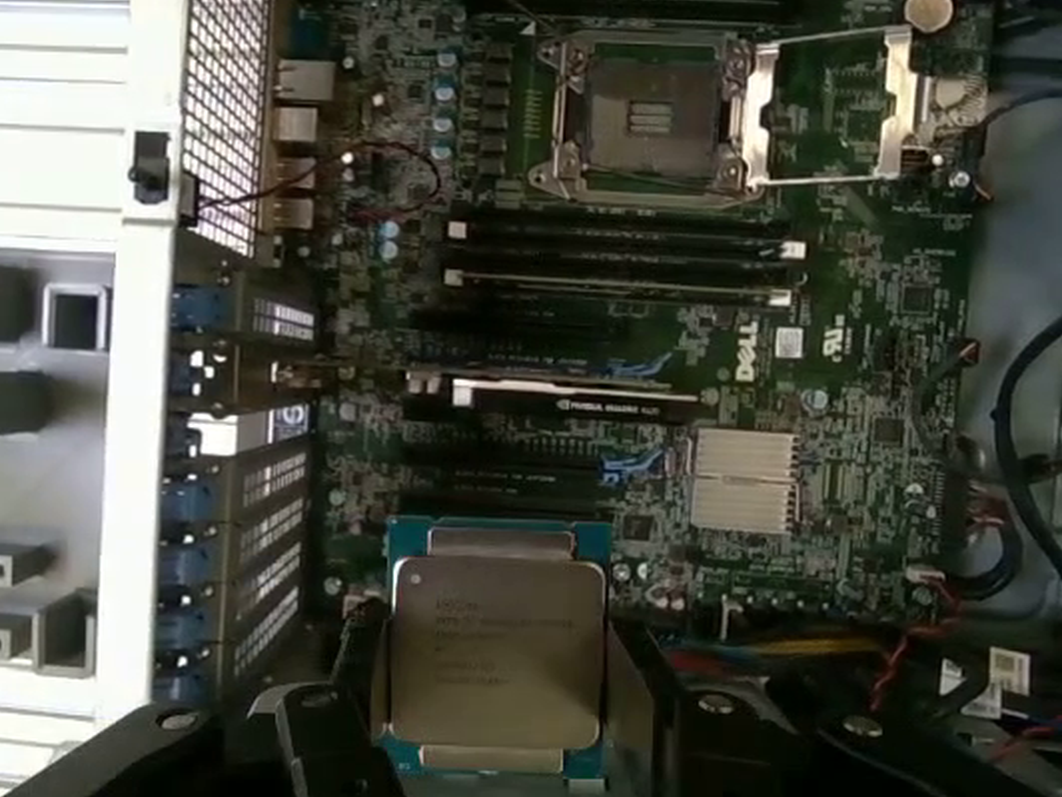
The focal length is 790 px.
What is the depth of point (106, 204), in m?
0.392
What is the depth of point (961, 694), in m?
0.297
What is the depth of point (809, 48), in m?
0.343
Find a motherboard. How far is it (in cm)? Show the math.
Location: (631, 236)
Edges: (290, 267), (971, 267)
Size in the image = 971 - 290 = 681 px
Actual size: about 30.2 cm
Depth = focal length * actual size / size in the image = 790 * 30.2 / 681 = 35.0 cm
